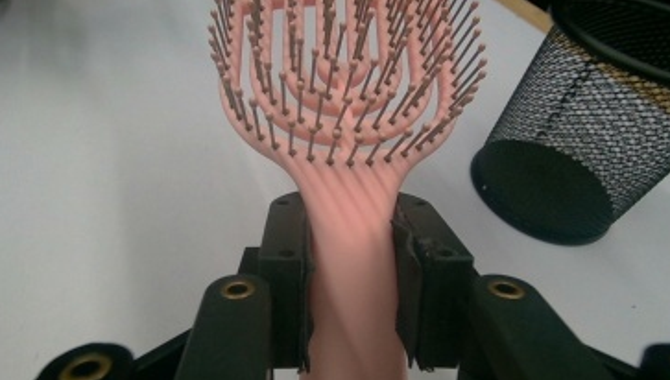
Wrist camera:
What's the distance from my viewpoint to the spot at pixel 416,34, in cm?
Roughly 9.3 cm.

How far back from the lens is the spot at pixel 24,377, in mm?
Roughly 136 mm.

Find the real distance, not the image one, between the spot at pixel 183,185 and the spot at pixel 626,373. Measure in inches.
Roughly 7.7 in.

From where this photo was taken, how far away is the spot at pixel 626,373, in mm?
Roughly 61 mm.

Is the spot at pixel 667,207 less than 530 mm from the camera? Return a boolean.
True

